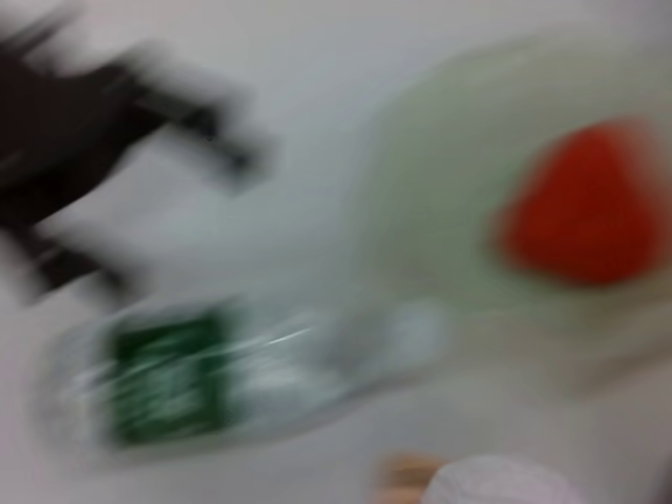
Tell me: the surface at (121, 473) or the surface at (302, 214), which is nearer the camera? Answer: the surface at (121, 473)
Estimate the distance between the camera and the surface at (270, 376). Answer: 347 millimeters
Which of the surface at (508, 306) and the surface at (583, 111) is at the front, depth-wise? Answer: the surface at (508, 306)
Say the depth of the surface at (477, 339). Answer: 364 millimeters
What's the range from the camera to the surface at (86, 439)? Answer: 325 millimeters
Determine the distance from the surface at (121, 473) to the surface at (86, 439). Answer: 28 millimeters
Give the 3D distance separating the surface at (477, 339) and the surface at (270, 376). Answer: 119 millimeters
